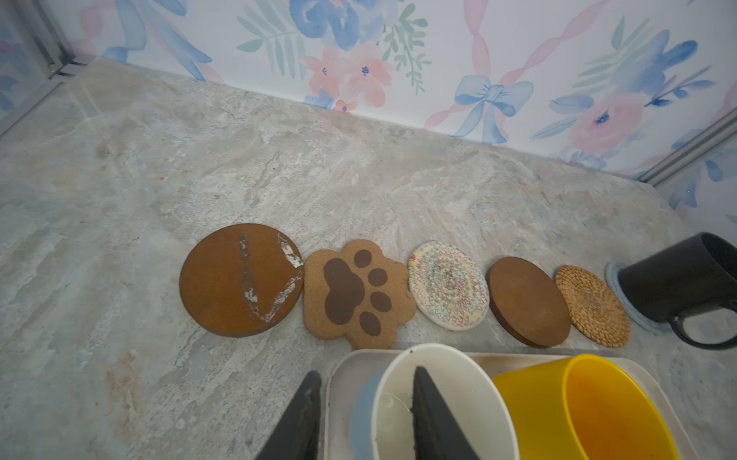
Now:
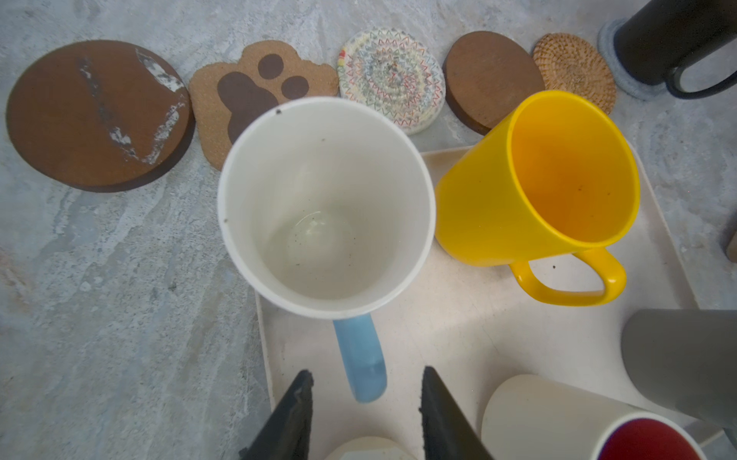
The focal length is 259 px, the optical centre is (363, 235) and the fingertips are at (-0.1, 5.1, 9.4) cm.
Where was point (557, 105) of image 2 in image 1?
[600, 367]
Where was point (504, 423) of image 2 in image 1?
out of view
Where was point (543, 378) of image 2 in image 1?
out of view
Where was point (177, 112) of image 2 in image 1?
[294, 284]
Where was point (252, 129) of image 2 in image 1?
[394, 363]
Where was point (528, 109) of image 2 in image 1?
[577, 364]
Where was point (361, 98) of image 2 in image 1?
[425, 294]
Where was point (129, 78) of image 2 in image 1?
[268, 253]
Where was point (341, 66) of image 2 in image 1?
[411, 267]
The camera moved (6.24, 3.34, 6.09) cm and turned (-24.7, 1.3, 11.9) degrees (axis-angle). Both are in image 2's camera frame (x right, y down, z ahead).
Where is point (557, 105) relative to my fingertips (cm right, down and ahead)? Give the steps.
Match in image 1: (600, 367)
Lens distortion: small, but non-square pixels can throw off triangulation
Estimated depth ≈ 14.4 cm
Right of the camera ≈ 10.9 cm
Down from the camera ≈ -6.8 cm
Offset = (right, down, depth) - fingertips = (10.9, -6.8, 14.4) - (-0.1, 5.1, 9.4) = (11.0, -11.9, 5.0) cm
Between the fingers? no
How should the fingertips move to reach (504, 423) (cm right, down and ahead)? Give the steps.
Match in image 1: out of view, so can't triangulate
Estimated depth ≈ 17.1 cm
Right of the camera ≈ 9.4 cm
Down from the camera ≈ 11.6 cm
Offset = (right, down, depth) - fingertips = (9.4, 11.6, 17.1) - (-0.1, 5.1, 9.4) = (9.5, 6.5, 7.7) cm
Between the fingers? no
